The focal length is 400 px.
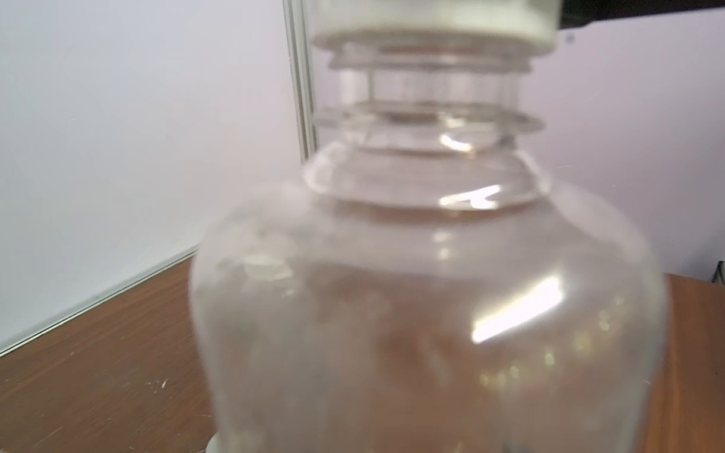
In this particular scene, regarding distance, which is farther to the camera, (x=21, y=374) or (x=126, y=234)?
(x=126, y=234)

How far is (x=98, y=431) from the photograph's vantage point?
36.6 centimetres

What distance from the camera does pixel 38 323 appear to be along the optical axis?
20.16 inches

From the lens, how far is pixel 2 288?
19.21 inches

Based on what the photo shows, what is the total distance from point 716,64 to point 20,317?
86.0 cm

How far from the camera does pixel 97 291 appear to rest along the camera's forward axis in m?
0.566

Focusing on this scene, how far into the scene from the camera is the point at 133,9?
512 millimetres

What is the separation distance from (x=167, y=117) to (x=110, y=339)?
0.280m

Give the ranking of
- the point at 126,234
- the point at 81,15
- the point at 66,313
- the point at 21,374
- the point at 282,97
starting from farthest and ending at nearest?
1. the point at 282,97
2. the point at 126,234
3. the point at 66,313
4. the point at 81,15
5. the point at 21,374

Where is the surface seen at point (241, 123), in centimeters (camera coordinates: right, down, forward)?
(-19.4, -15.6, 67.2)

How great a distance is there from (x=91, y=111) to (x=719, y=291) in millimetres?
799

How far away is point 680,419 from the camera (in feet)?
1.068

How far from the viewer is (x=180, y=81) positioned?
22.77 inches

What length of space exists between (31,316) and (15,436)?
0.628 ft

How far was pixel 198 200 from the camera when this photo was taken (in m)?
0.646

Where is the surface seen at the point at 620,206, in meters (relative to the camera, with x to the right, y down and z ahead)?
(0.367, -0.026, 0.535)

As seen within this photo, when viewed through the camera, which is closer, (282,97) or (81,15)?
(81,15)

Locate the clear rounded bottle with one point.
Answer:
[429, 329]
